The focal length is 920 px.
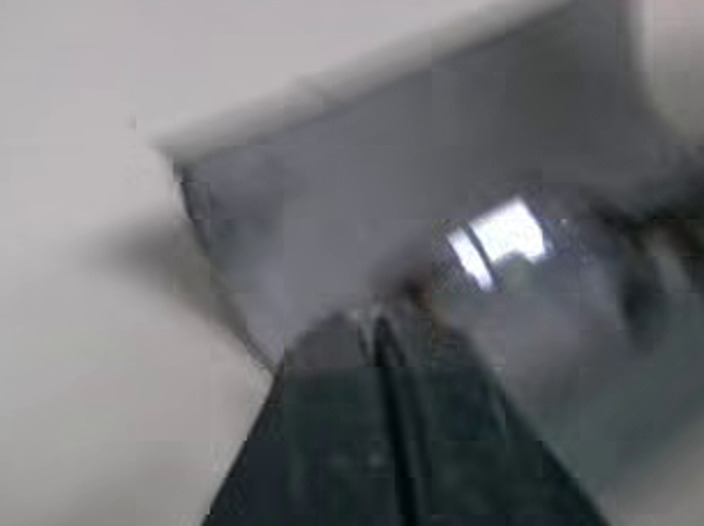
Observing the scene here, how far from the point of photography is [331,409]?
7.3 centimetres

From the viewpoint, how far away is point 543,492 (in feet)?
0.220

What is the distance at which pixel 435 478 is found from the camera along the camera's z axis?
6.7 centimetres

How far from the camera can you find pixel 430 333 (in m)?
0.085

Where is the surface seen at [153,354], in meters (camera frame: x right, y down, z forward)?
(-0.046, 0.021, 0.208)

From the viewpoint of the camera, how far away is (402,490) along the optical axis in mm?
69

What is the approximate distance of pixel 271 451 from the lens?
7.1 centimetres

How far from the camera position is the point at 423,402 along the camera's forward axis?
0.074m

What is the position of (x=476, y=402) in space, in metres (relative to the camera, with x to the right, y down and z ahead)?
(0.010, 0.011, 0.074)

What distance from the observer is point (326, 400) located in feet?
0.245

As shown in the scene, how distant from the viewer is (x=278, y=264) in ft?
0.718

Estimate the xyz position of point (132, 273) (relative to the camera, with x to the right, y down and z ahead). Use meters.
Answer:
(-0.055, 0.003, 0.226)
